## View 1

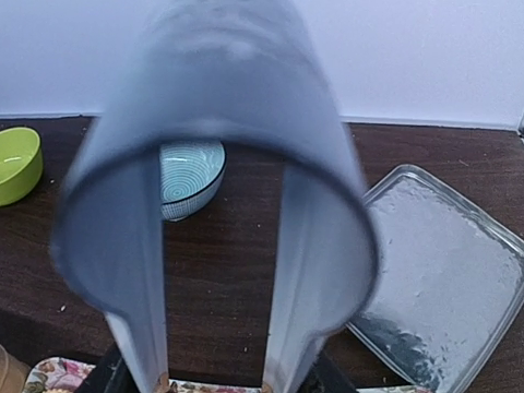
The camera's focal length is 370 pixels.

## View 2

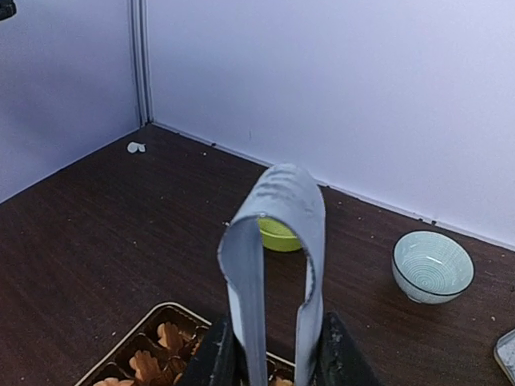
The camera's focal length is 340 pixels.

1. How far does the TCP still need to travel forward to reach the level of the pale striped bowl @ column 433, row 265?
0.244 metres
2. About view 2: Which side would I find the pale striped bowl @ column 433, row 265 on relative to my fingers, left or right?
right
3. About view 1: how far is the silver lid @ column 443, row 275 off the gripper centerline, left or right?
right: 0.200 metres
